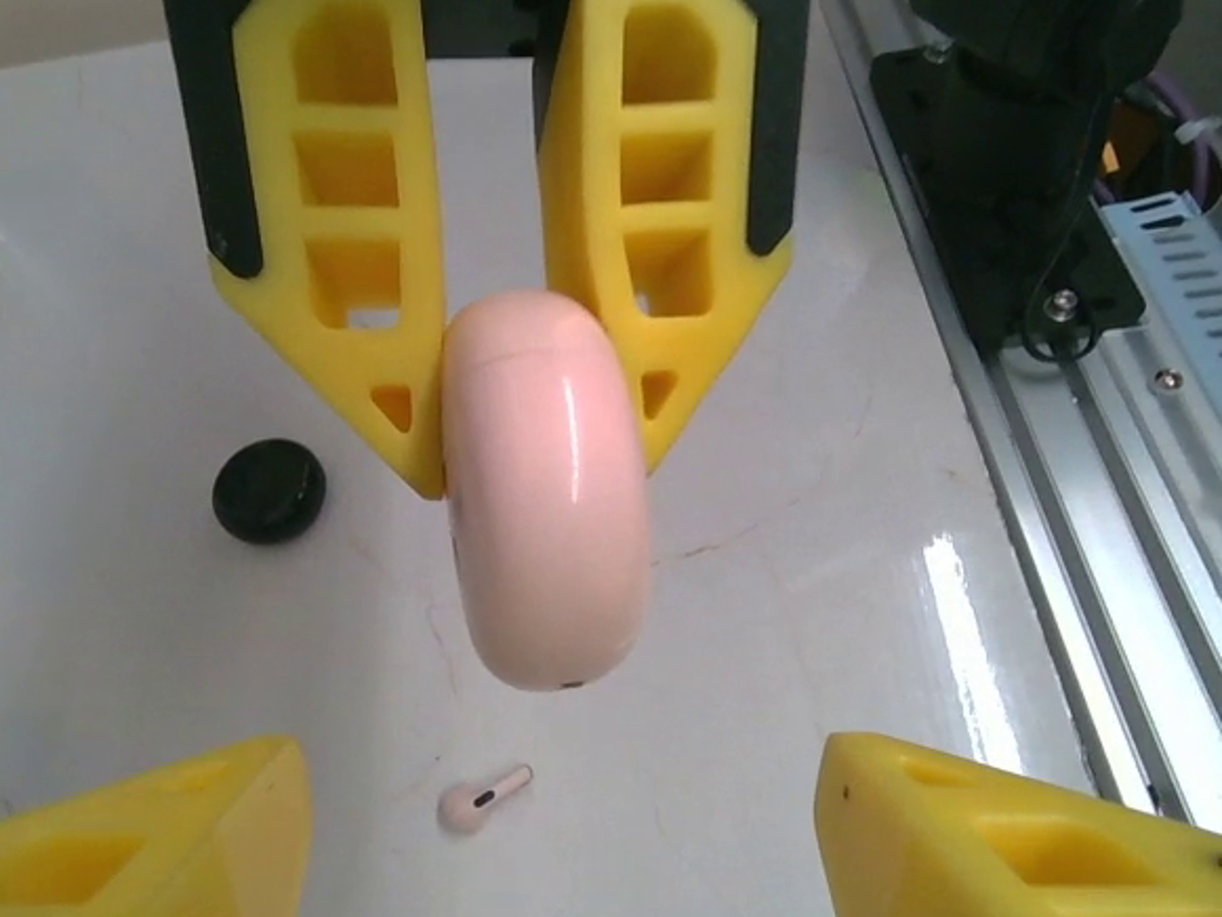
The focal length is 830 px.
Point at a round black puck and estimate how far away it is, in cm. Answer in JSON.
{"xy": [270, 491], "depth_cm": 35.3}
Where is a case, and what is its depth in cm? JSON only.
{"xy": [550, 514], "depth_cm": 8.2}
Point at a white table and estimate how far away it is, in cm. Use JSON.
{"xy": [47, 282], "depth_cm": 47.1}
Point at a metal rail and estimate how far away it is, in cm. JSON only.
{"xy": [1117, 495], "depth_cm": 32.0}
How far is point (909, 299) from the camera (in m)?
0.379
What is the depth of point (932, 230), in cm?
39.2
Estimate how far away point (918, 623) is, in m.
0.306
